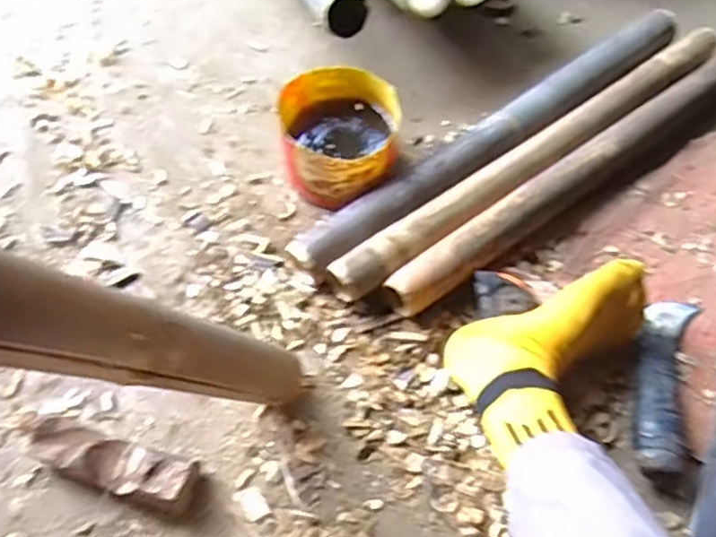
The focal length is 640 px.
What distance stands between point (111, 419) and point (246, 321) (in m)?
0.165

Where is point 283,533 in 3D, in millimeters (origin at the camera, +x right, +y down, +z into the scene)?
(-67, 239, 580)

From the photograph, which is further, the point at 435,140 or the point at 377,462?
the point at 435,140

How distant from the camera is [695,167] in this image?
0.773 m

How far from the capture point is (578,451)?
48.6cm

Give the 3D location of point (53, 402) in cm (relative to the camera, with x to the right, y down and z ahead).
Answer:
(-31.0, 13.6, 65.6)

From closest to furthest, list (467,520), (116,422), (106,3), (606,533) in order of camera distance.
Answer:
1. (606,533)
2. (467,520)
3. (116,422)
4. (106,3)

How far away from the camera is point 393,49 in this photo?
95.2cm

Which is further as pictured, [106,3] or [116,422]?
[106,3]

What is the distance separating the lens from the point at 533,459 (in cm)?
49.3

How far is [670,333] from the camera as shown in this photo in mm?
662

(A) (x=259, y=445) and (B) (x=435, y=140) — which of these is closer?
(A) (x=259, y=445)

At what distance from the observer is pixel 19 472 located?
0.619 metres

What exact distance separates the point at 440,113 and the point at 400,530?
0.518 meters

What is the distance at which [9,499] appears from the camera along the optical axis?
0.603m

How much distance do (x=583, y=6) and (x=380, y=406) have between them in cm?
68.3

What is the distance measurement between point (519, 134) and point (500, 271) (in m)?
0.182

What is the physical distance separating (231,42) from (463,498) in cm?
69.6

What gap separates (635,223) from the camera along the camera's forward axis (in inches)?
28.88

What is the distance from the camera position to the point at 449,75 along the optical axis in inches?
38.06

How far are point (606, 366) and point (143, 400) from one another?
0.465m

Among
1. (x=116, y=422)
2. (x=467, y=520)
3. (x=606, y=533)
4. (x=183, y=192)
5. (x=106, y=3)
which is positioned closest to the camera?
(x=606, y=533)

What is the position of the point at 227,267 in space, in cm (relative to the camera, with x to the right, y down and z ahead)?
(-14.9, -0.1, 73.5)
